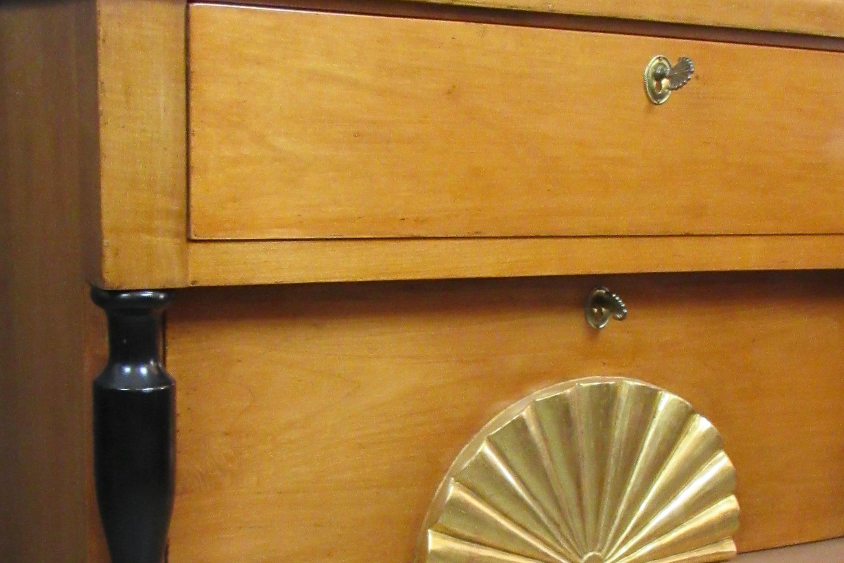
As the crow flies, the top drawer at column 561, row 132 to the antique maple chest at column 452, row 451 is 0.29 metres.
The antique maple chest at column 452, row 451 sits 1.61 metres from the camera.
